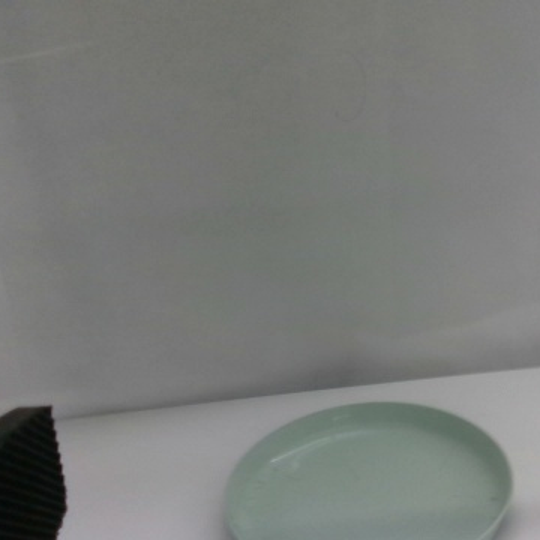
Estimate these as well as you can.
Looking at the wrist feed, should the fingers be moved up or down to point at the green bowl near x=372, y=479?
down

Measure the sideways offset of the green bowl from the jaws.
3.2cm to the right

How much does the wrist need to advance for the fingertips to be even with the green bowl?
28.8cm

